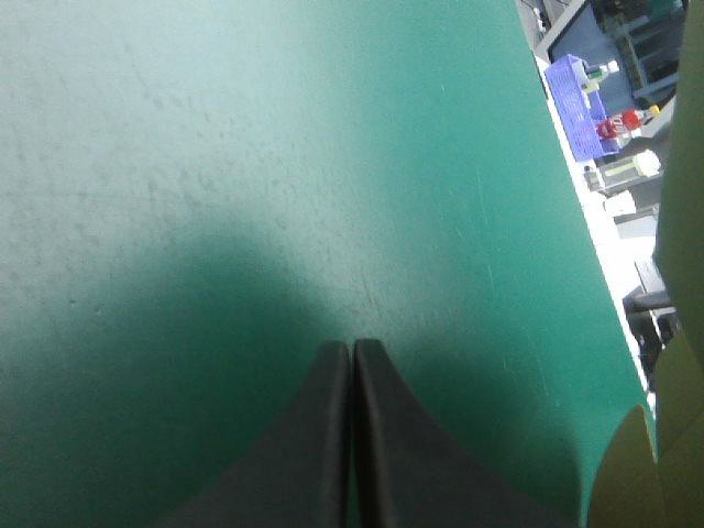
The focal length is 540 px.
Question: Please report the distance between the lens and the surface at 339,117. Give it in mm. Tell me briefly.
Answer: The depth of the surface at 339,117 is 405 mm.

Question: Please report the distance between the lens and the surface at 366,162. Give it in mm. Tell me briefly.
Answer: The depth of the surface at 366,162 is 414 mm.

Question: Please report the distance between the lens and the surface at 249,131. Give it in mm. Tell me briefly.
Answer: The depth of the surface at 249,131 is 328 mm.

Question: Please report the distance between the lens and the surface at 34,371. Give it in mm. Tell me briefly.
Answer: The depth of the surface at 34,371 is 204 mm.

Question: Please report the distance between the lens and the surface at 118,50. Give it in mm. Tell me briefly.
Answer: The depth of the surface at 118,50 is 275 mm.

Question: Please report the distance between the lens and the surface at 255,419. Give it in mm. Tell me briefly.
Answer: The depth of the surface at 255,419 is 269 mm.

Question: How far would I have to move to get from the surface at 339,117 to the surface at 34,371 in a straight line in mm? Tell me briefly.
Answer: The straight-line distance between the surface at 339,117 and the surface at 34,371 is 268 mm.

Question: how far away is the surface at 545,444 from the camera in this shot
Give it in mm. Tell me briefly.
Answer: Along the camera's viewing axis, the surface at 545,444 is 487 mm out.

